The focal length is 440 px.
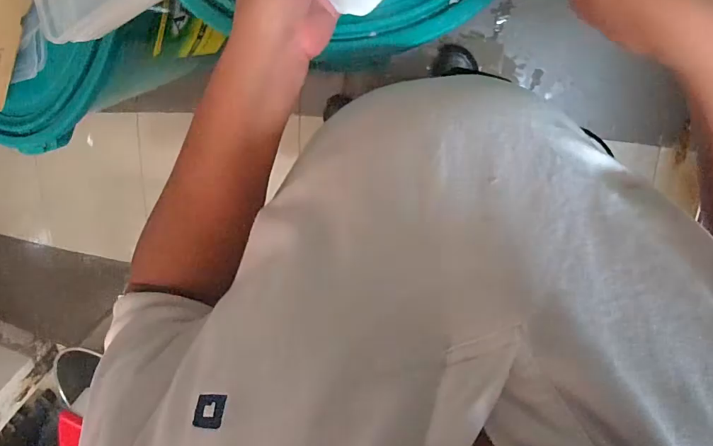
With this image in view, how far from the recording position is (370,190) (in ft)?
0.795

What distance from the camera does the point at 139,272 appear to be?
316 mm

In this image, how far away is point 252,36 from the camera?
0.875 ft

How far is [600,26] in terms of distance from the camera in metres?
0.213

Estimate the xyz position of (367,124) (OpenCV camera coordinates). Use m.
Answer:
(0.007, -0.067, 0.291)

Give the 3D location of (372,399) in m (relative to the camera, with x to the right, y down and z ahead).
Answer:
(0.006, 0.069, 0.160)

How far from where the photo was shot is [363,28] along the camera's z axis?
0.403 m

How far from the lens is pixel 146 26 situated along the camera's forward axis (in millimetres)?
497

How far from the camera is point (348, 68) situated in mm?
430

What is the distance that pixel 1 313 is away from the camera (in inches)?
76.07

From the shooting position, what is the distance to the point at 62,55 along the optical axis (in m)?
0.436
